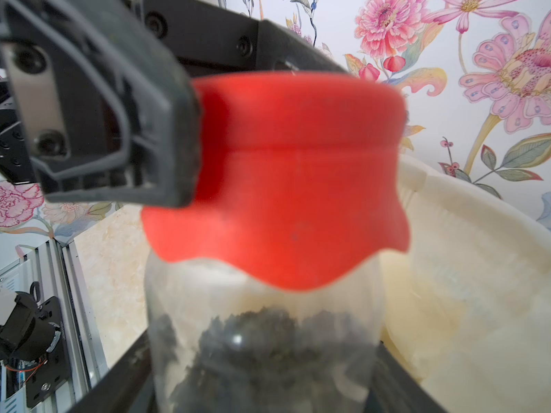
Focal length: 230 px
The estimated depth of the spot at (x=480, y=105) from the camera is 16.1 in.
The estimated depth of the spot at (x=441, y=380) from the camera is 9.1 in.
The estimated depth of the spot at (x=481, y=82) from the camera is 15.4 in.
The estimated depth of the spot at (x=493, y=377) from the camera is 7.5 in.
